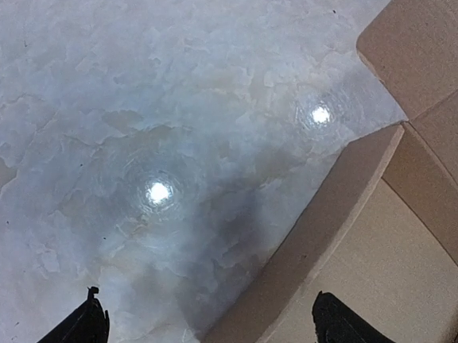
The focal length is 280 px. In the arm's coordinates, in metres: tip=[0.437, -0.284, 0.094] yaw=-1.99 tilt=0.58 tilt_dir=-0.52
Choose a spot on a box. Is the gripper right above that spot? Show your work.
Box: at (374, 240)
Spot straight below the gripper: (199, 266)
Offset right in the image ≈ 0.134 m
Offset up in the image ≈ 0.006 m
Image right, in the arm's axes = (cos(yaw), sin(yaw)) = (cos(-1.99), sin(-1.99)) = (-0.407, -0.913)
Image up, in the arm's axes = (-sin(yaw), cos(yaw)) = (0.913, -0.407)
Move = offset right × image right + offset up × image up = 0.134 × (-0.407, -0.913) + 0.006 × (0.913, -0.407) = (-0.049, -0.125) m
Goal = tip + move = (0.437, -0.284) + (-0.049, -0.125) = (0.388, -0.409) m
Distance to move = √((-0.049)² + (-0.125)²) = 0.134 m
Lined up (within 0.02 m)? 0.134 ≥ 0.02, so no
